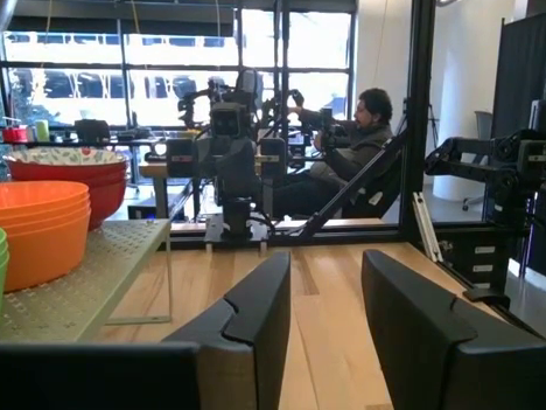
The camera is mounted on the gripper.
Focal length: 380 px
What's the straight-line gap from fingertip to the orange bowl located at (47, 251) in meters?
0.273
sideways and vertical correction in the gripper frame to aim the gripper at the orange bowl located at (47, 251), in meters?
left: 0.203, down: 0.080
